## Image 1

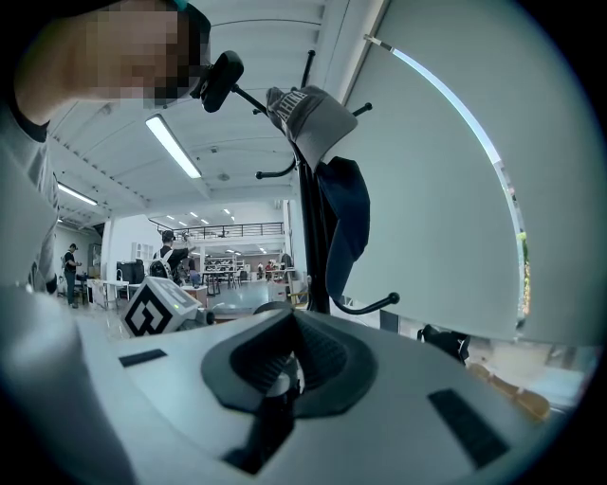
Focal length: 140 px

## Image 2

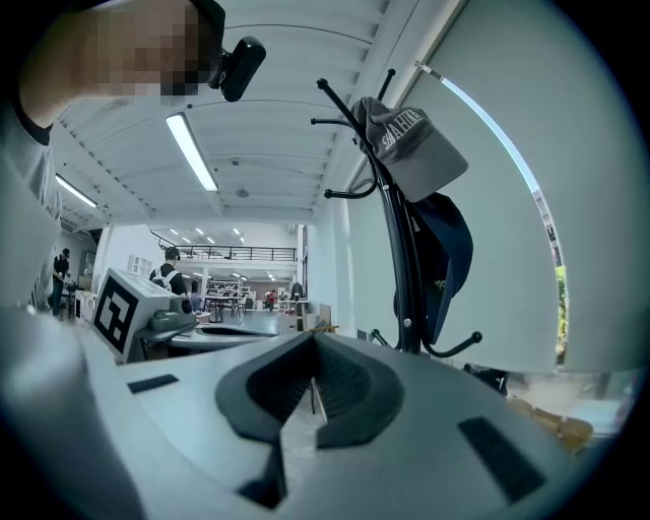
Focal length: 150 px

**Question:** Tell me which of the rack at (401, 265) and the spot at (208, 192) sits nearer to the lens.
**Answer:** The rack at (401, 265)

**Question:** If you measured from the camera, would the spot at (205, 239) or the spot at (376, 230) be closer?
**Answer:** The spot at (376, 230)

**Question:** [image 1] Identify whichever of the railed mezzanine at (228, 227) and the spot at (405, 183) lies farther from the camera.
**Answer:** The railed mezzanine at (228, 227)

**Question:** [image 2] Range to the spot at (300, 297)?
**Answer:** About 2.94 meters

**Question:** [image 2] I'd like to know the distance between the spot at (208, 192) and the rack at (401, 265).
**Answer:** About 2.83 meters

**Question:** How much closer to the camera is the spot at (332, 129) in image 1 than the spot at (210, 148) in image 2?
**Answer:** 1.24 meters

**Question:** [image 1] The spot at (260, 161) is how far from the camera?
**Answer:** About 2.17 meters

